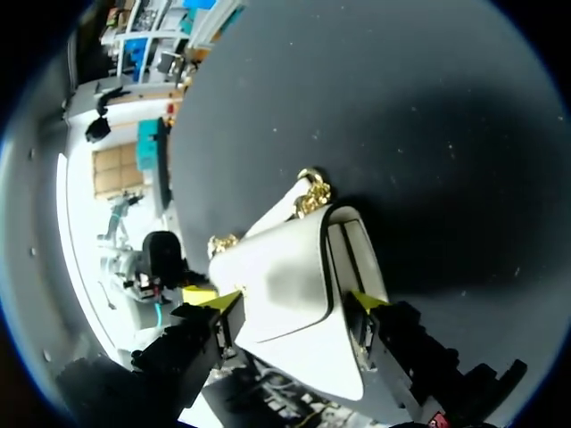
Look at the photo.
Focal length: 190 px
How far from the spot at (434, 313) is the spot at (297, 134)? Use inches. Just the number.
6.8
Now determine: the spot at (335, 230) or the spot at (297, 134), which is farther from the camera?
spot at (297, 134)
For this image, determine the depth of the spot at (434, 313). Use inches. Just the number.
3.6
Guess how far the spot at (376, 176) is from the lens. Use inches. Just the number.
4.3
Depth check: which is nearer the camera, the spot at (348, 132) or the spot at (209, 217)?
spot at (348, 132)
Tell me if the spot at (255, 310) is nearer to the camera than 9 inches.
yes
